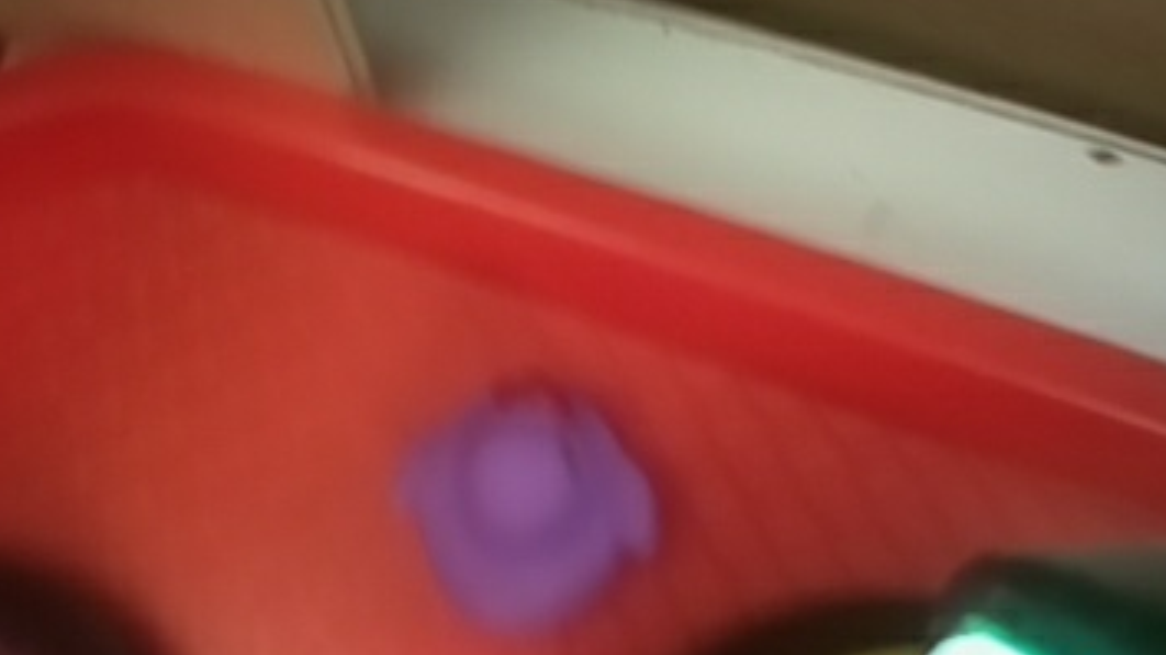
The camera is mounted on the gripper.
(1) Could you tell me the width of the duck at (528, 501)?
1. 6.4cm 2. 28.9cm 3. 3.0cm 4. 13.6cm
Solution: 3.
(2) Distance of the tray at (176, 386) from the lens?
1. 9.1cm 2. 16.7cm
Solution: 2.
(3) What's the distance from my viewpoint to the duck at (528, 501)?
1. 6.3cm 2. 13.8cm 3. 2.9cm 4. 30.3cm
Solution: 2.
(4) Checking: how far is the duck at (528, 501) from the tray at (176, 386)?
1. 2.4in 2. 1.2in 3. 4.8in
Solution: 1.
